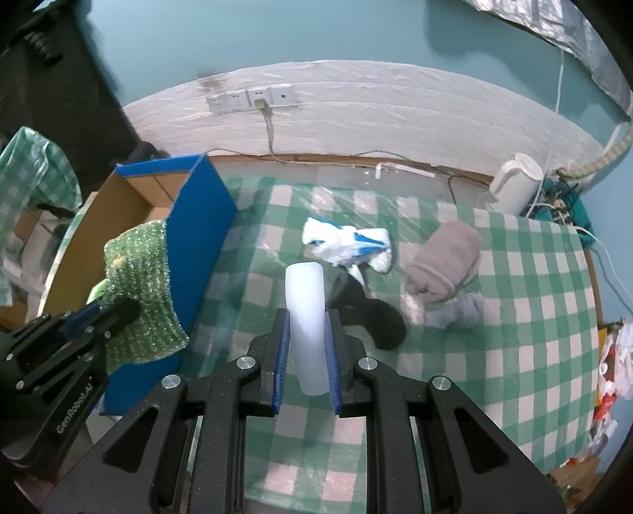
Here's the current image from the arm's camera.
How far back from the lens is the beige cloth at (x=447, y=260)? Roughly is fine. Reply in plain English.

0.22 m.

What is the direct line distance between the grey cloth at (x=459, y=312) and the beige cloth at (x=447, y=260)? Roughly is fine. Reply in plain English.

I'd say 0.06 m.

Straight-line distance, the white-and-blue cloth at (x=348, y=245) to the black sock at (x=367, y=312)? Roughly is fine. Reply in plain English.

Approximately 0.07 m.

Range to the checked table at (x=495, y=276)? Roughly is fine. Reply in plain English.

It's 0.26 m away.

